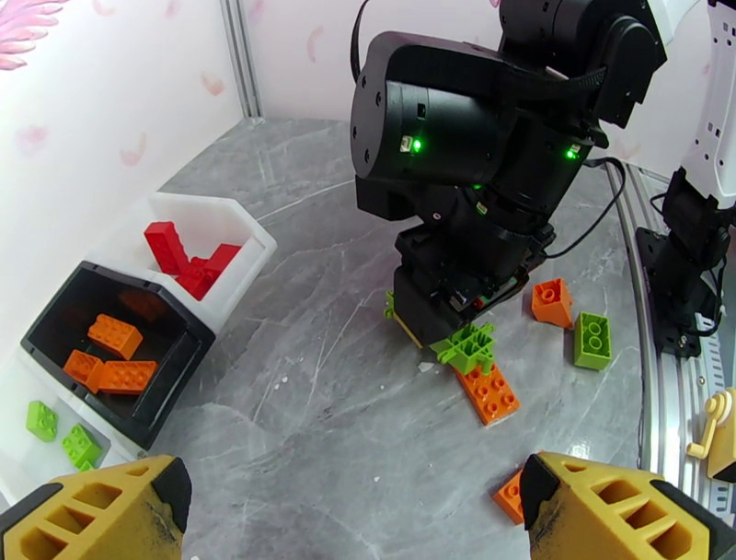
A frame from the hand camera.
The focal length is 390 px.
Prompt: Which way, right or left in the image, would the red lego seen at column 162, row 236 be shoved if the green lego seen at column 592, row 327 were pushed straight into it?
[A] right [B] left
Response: [B]

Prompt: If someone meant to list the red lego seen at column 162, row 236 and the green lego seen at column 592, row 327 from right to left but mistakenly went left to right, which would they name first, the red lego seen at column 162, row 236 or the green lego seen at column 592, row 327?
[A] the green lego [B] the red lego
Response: [B]

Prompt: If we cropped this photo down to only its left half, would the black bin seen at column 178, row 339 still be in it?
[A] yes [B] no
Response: [A]

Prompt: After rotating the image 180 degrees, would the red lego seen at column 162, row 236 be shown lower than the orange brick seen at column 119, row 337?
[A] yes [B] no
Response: [A]

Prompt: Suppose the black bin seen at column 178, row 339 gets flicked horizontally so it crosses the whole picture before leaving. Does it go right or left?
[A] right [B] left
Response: [A]

